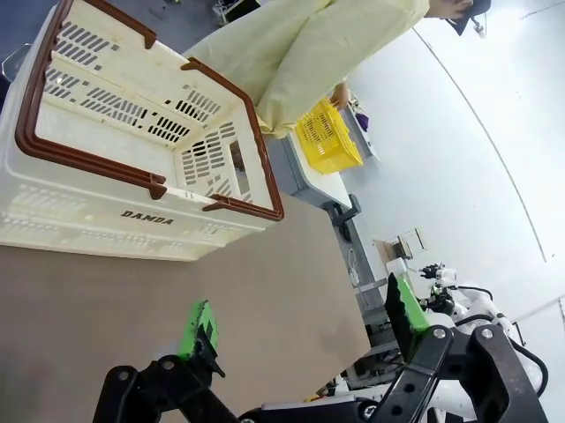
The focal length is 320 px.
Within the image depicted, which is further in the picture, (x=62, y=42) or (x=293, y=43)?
(x=293, y=43)

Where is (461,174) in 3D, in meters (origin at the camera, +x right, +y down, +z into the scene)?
(2.490, -0.581, 3.988)

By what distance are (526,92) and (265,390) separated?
5.068 meters

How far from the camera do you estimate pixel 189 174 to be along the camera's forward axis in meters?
0.605

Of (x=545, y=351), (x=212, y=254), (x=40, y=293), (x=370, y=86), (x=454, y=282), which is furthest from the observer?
(x=370, y=86)

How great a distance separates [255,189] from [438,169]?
4333mm

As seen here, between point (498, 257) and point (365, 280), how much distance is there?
6.332ft

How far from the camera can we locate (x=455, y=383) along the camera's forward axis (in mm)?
771

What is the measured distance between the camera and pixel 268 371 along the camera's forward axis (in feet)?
1.998

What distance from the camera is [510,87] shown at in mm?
3574

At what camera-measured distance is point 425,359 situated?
0.081 m

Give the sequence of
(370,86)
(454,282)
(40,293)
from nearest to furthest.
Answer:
(40,293)
(454,282)
(370,86)

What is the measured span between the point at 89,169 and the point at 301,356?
0.666 meters

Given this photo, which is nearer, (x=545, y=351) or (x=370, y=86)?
(x=545, y=351)

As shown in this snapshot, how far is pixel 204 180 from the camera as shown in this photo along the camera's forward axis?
0.578 metres

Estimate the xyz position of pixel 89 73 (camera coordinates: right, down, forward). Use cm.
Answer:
(-28.6, -21.1, 37.9)

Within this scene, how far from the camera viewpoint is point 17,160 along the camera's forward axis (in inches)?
6.96

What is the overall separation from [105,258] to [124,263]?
34mm

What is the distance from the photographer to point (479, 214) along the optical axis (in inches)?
150.57

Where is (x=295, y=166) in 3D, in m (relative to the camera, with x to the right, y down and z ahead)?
(0.052, -0.218, 1.375)

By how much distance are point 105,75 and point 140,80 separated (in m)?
0.059

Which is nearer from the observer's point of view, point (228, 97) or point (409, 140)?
point (228, 97)

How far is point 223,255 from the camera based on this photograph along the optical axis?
2.138 ft
